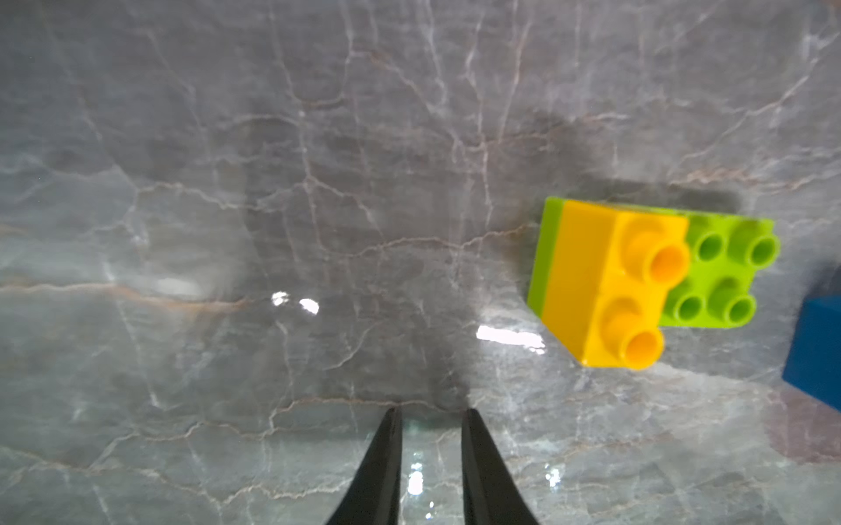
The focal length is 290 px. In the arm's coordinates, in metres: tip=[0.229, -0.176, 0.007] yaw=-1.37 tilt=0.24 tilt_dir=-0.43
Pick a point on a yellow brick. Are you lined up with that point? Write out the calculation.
Yellow brick: at (592, 281)
Going straight down, the gripper lands at: (427, 424)
Gap right in the image ~ 0.032 m
Gap up in the image ~ 0.053 m
Image right, in the arm's axes = (cos(yaw), sin(yaw)) = (cos(-1.37), sin(-1.37)) = (0.199, -0.980)
Image up, in the arm's axes = (-sin(yaw), cos(yaw)) = (0.980, 0.199)
Move = gap right * image right + gap up * image up = 0.032 * (0.199, -0.980) + 0.053 * (0.980, 0.199) = (0.058, -0.021) m
New position = tip + move = (0.229, -0.176) + (0.058, -0.021) = (0.287, -0.197) m
Distance to move = sqrt(0.058**2 + (-0.021)**2) = 0.062 m
Lined up (within 0.02 m)? 0.062 >= 0.02, so no
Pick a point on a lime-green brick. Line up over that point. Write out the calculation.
Lime-green brick: at (718, 272)
Going straight down, the gripper lands at: (427, 424)
Gap right in the image ~ 0.075 m
Gap up in the image ~ 0.050 m
Image right, in the arm's axes = (cos(yaw), sin(yaw)) = (cos(-1.37), sin(-1.37)) = (0.199, -0.980)
Image up, in the arm's axes = (-sin(yaw), cos(yaw)) = (0.980, 0.199)
Move = gap right * image right + gap up * image up = 0.075 * (0.199, -0.980) + 0.050 * (0.980, 0.199) = (0.064, -0.064) m
New position = tip + move = (0.229, -0.176) + (0.064, -0.064) = (0.293, -0.240) m
Distance to move = sqrt(0.064**2 + (-0.064)**2) = 0.091 m
Lined up before the move (within 0.02 m)? 0.091 >= 0.02, so no
